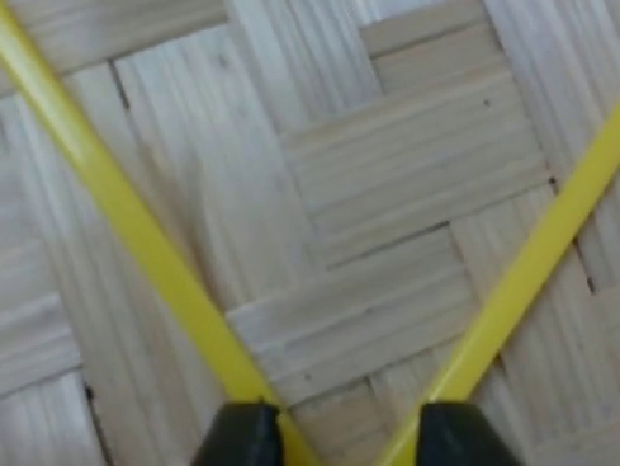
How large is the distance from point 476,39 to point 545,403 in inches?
1.52

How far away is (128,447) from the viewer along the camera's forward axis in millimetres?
113

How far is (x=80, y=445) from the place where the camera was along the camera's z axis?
0.369 ft

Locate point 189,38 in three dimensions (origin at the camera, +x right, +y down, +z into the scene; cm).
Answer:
(-1.2, -2.0, 11.5)

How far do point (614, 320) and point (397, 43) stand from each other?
37 millimetres

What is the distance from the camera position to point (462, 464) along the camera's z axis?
100 mm

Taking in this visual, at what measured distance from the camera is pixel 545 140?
0.396 ft

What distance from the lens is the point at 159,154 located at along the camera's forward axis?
0.11 metres

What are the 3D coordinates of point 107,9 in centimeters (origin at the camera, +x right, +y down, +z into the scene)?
(-2.0, -2.3, 11.5)

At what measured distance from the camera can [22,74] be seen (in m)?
0.11

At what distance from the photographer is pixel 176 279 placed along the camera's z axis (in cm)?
11.3

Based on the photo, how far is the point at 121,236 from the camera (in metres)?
0.11

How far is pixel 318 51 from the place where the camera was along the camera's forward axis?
0.12 m

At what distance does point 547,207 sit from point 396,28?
0.96 inches

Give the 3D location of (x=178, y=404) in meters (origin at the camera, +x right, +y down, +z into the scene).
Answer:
(-0.013, 0.017, 0.113)

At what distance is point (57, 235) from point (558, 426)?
55mm

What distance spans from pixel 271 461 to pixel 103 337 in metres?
0.02

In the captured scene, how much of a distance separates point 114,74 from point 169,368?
3.0 centimetres
